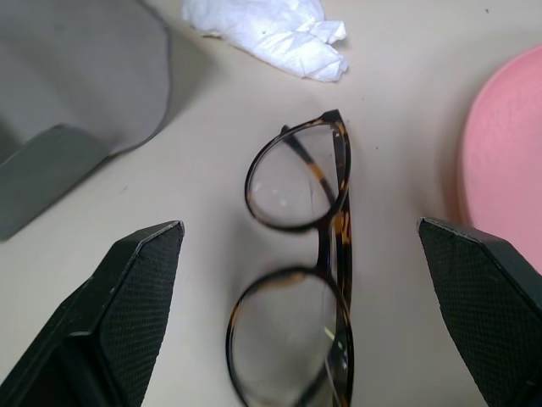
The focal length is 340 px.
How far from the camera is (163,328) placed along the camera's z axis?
0.083 metres

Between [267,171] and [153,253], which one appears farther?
[267,171]

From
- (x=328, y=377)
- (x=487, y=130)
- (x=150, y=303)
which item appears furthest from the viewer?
(x=487, y=130)

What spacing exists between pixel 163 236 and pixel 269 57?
127 mm

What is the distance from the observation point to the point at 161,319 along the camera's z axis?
0.268 ft

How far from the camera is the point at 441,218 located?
14.4cm

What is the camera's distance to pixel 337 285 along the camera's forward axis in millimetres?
133

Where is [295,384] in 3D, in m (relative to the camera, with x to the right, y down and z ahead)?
(0.010, 0.065, 0.119)

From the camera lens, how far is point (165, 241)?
0.281 ft

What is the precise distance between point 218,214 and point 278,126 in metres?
0.052

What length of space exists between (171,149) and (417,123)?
119 mm

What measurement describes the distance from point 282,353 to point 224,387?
23 mm

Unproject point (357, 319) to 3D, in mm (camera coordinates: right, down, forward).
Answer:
(35, 44, 127)

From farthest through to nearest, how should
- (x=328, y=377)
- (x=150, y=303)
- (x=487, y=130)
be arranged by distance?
(x=487, y=130)
(x=328, y=377)
(x=150, y=303)

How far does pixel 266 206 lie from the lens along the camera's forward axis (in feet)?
0.477

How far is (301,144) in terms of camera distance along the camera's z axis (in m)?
0.158

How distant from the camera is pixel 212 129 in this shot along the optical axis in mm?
159

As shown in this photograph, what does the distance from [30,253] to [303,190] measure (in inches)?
4.55

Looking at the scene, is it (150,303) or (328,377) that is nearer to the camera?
(150,303)

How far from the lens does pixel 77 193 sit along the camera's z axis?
0.472 feet

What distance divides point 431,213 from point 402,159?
0.028 m

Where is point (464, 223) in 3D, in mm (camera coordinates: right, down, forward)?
(80, 8, 135)

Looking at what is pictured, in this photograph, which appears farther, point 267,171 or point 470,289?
point 267,171
